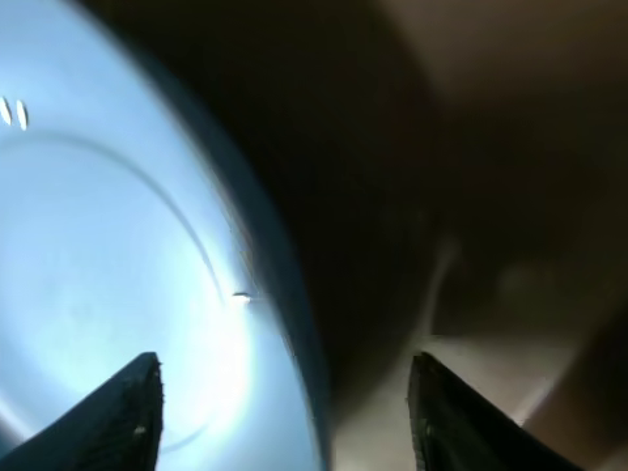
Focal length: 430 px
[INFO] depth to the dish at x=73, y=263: 12.3 centimeters
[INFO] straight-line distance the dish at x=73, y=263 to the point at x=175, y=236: 3.9 centimeters
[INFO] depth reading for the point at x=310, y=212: 10.7 centimeters
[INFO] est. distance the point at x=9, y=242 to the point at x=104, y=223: 3.9 centimeters
